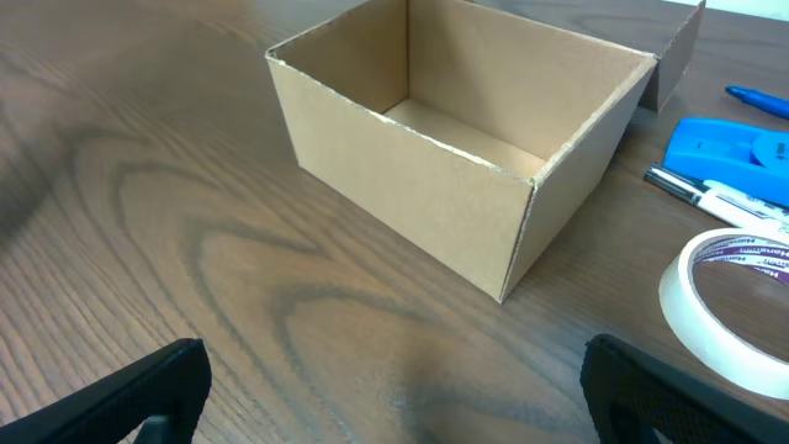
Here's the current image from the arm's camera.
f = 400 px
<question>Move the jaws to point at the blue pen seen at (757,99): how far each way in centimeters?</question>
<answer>Jog 31.2 centimetres to the right and 2.4 centimetres up.</answer>
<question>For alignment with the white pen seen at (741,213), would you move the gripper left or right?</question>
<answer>Should be right.</answer>
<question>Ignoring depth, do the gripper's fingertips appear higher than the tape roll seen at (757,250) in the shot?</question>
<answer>No.</answer>
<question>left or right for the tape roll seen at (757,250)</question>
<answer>For the tape roll seen at (757,250), it's right.</answer>
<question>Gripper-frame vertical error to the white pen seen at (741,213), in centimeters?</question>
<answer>The up/down offset of the white pen seen at (741,213) from the tool axis, in the tool frame, is 3.1 centimetres down.</answer>
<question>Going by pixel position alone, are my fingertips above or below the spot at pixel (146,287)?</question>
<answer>The fingertips appear below the spot at pixel (146,287) in the photo.</answer>
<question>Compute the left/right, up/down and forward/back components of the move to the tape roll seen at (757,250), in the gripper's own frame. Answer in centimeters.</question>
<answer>Using the gripper's own axes, the move from the fingertips to the tape roll seen at (757,250) is 21.7 centimetres to the right, 4.3 centimetres down and 13.7 centimetres forward.</answer>
